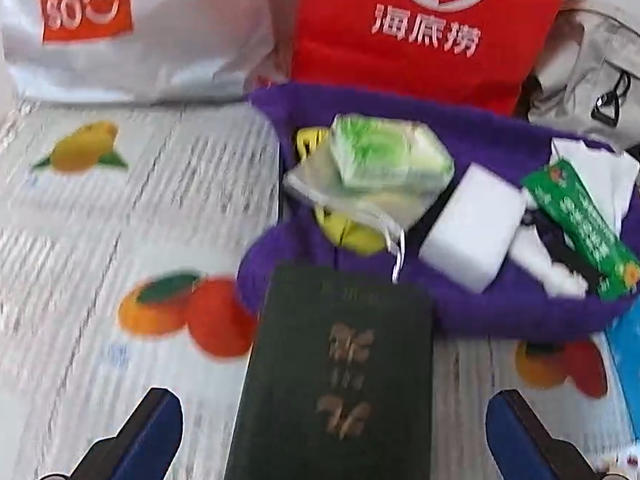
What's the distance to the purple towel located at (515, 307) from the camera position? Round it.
Its depth is about 25 centimeters.
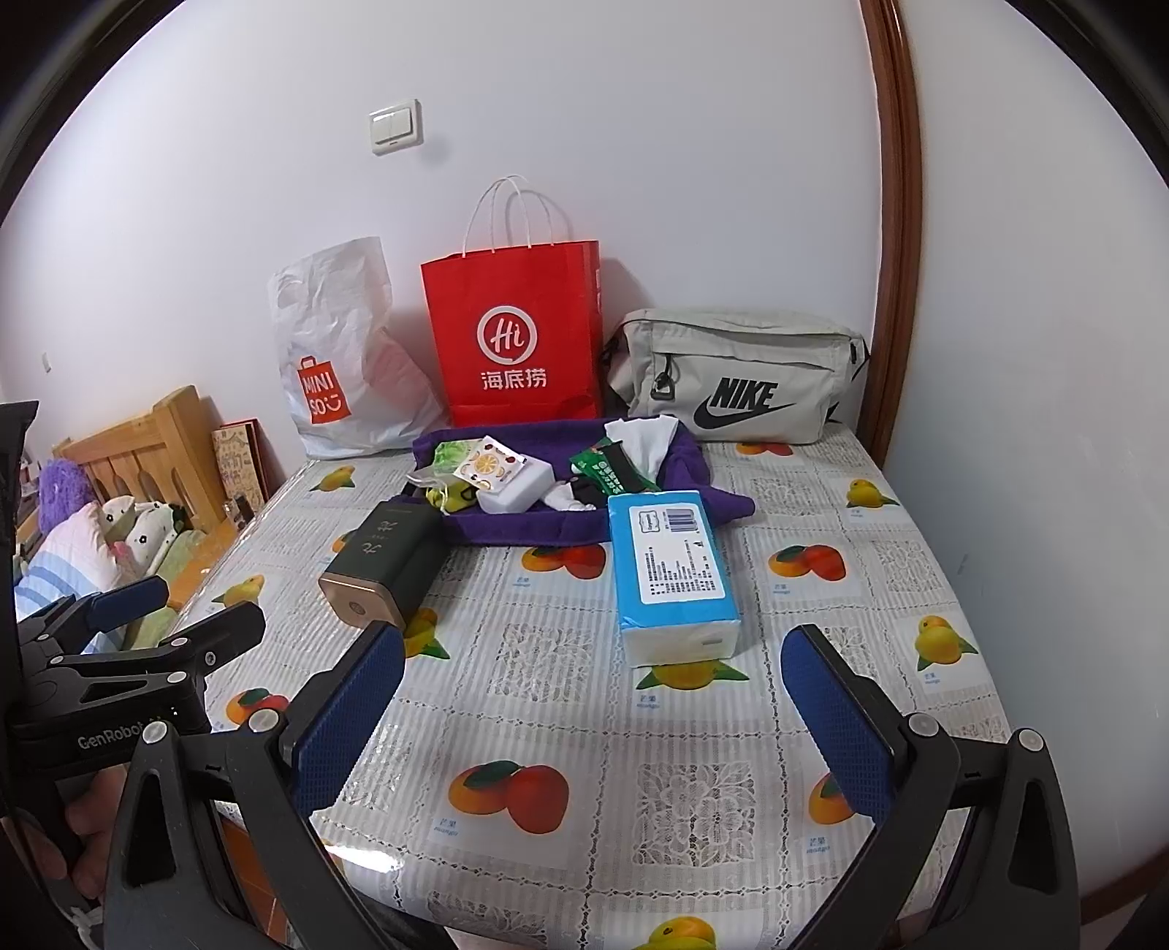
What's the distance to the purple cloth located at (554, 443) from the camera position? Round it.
Its depth is about 62 centimeters.
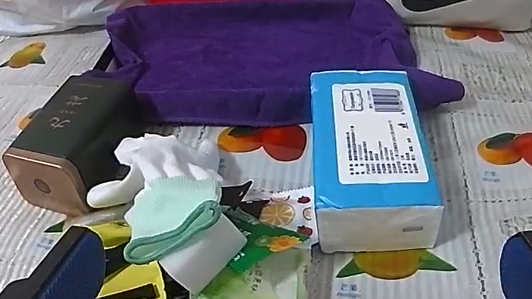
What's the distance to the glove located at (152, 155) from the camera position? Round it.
Its depth is about 33 centimeters.
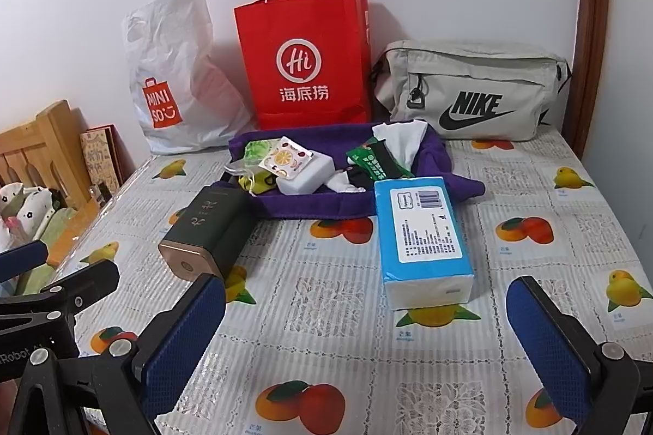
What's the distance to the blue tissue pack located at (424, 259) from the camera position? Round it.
Its depth is about 32 centimeters.
